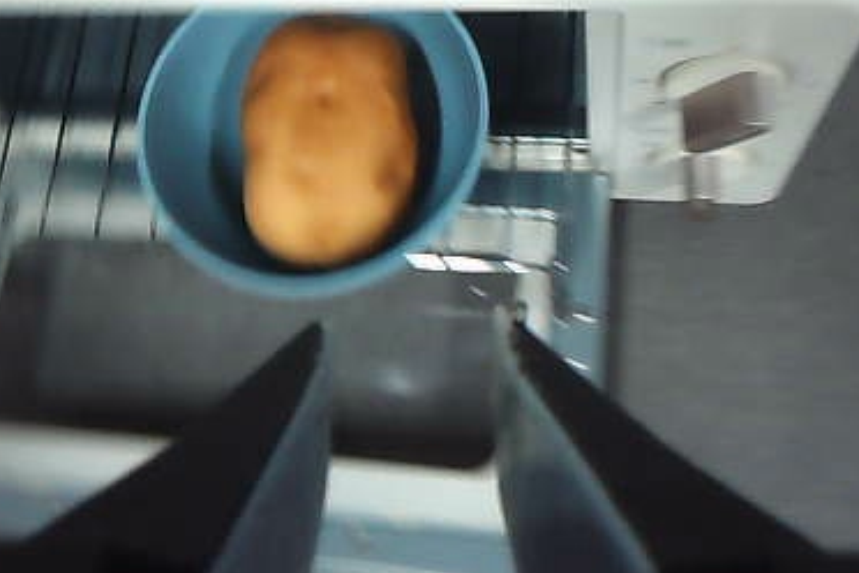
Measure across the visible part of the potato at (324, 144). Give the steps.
Real size ≈ 5.9 cm
Endpoints: (243, 144), (419, 144)
Size in pixels = 419 − 243 = 176 px
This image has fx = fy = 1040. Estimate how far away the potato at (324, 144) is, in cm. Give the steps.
Depth = focal length × real size / size in pixels = 1040 × 5.9 / 176 = 34.9 cm
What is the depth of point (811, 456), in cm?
41.2
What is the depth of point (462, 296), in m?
0.455
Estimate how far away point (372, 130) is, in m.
0.344
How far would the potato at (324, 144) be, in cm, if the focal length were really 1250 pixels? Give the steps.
Depth = focal length × real size / size in pixels = 1250 × 5.9 / 176 = 41.9 cm
